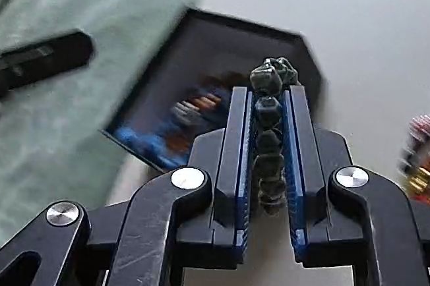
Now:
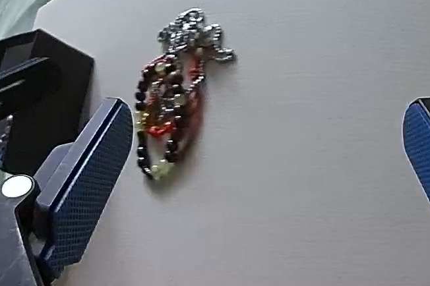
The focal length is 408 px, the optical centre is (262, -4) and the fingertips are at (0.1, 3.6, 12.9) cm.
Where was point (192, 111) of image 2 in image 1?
out of view
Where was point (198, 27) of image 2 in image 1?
out of view
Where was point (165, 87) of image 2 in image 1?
out of view
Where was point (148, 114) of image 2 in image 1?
[423, 181]
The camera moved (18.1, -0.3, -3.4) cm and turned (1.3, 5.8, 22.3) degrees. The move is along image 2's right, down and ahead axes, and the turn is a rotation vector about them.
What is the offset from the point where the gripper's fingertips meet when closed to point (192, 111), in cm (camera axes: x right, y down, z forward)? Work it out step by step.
Same point in image 1: out of view, so can't triangulate
Estimated depth ≈ 23.7 cm
Right of the camera ≈ -4.3 cm
Down from the camera ≈ 6.9 cm
Offset = (right, down, depth) - fingertips = (-4.3, 6.9, 23.7) - (0.1, 3.6, 12.9) = (-4.4, 3.3, 10.8) cm
If I closed now, would that point be between the fingertips? no
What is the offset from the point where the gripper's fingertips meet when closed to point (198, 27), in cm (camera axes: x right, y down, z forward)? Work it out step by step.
Same point in image 1: out of view, so can't triangulate
Estimated depth ≈ 26.3 cm
Right of the camera = (x - centre x) × depth / focal length = (198 - 262) × 26.3 / 408 = -4.1 cm
Down from the camera = (y - centre y) × depth / focal length = (27 - (-4)) × 26.3 / 408 = 2.0 cm
Offset = (right, down, depth) - fingertips = (-4.1, 2.0, 26.3) - (0.1, 3.6, 12.9) = (-4.2, -1.6, 13.4) cm
If I closed now, would that point be between the fingertips? no
